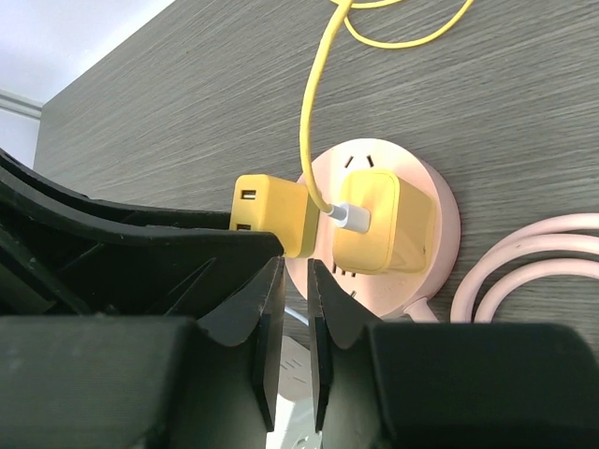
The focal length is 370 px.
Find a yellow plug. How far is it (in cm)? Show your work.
Location: (273, 205)
Edge pixels: (233, 203), (316, 226)
Size in the image = √((316 − 233)² + (226 − 203)²) = 86 px
Actual size ≈ 4.6 cm
Distance from the camera = focal length × actual size / size in the image = 370 × 4.6 / 86 = 19.8 cm
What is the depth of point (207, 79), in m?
0.361
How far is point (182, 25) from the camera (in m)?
0.408
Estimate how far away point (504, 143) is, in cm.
18.3
